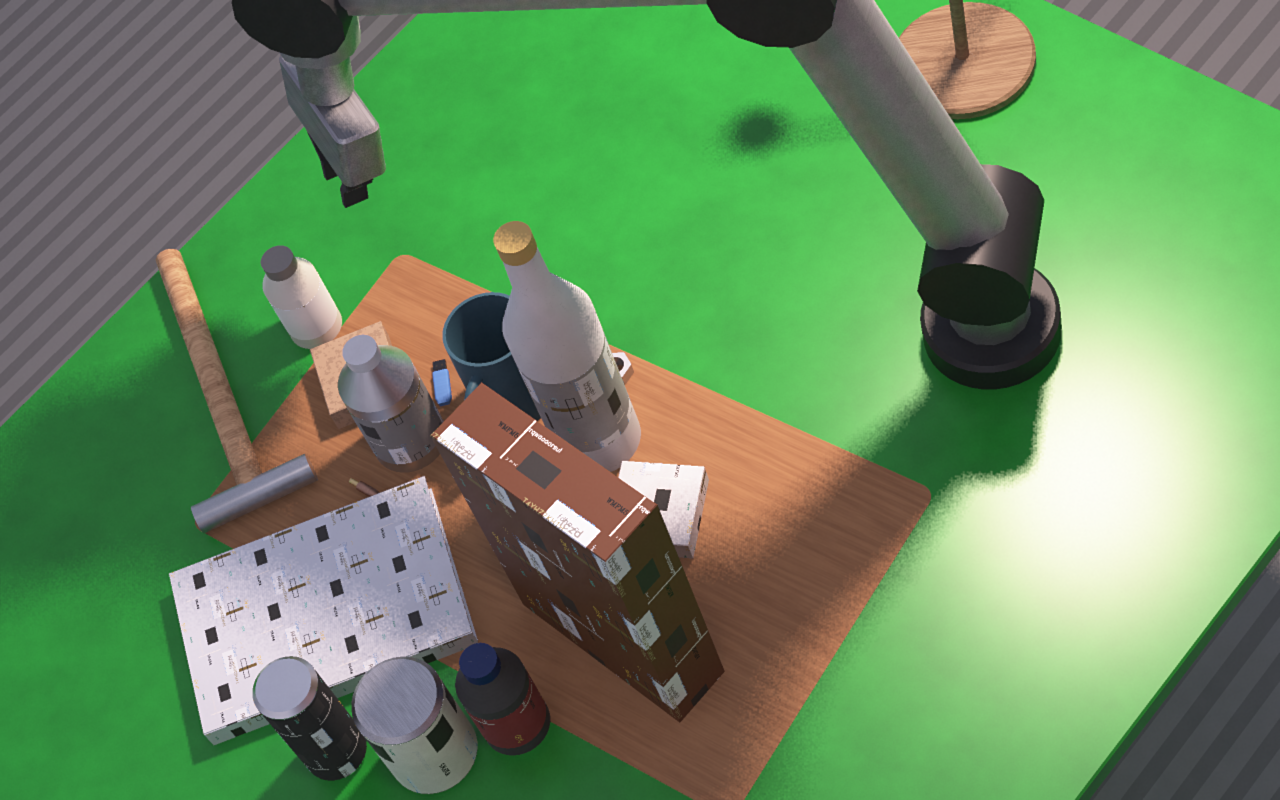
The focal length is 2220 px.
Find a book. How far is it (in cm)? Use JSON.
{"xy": [321, 603], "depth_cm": 187.5}
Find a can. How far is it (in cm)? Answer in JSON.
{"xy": [309, 718], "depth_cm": 171.5}
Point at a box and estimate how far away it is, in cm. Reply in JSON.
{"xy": [581, 550], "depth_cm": 156.5}
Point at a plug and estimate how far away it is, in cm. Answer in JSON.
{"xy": [363, 487], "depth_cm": 194.5}
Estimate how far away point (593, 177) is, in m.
2.087
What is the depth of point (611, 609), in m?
1.639
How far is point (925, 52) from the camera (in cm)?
206.7
